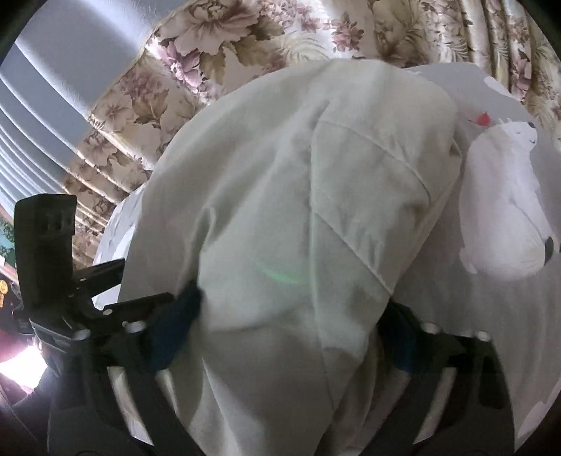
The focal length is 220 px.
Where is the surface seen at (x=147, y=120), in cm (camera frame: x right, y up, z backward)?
(-31.3, 24.2, -39.4)

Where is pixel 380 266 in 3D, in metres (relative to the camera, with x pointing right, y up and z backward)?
(0.038, -0.016, -0.076)

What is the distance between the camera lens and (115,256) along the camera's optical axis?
0.388 m

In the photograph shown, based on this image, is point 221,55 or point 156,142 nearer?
point 221,55

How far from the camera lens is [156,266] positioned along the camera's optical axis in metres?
0.138

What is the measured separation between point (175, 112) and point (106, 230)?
0.483 metres

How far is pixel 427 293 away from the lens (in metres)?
0.097

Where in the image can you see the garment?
(298,175)

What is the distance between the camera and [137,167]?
57.2 centimetres

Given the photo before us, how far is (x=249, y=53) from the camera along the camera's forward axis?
31.4 cm

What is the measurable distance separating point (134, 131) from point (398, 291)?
0.557 m

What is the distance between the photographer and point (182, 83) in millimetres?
322

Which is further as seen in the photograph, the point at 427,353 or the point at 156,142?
the point at 156,142

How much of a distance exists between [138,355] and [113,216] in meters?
0.757

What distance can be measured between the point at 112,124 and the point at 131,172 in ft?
0.807

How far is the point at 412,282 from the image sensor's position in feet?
0.343

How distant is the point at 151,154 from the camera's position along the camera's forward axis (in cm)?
44.0

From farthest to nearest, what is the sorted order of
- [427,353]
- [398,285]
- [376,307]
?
[398,285] → [376,307] → [427,353]
